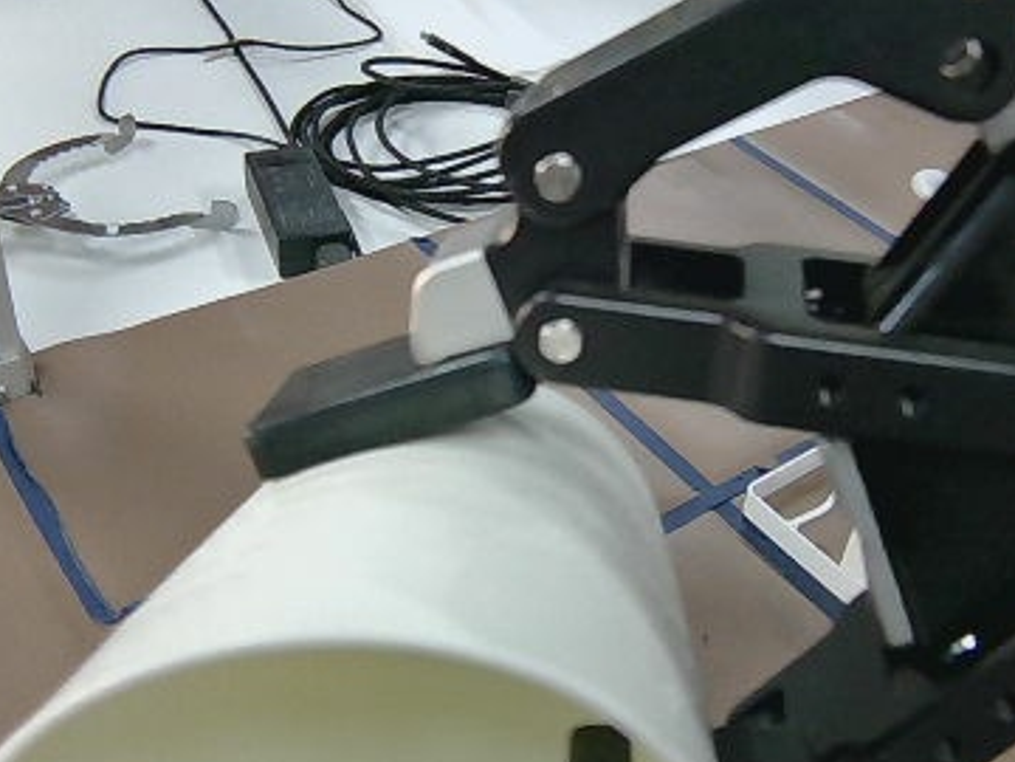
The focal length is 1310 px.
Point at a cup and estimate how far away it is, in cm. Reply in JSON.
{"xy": [322, 726], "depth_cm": 17.6}
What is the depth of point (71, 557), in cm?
51.1
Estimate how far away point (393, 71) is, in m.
1.013
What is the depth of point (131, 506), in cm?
53.6
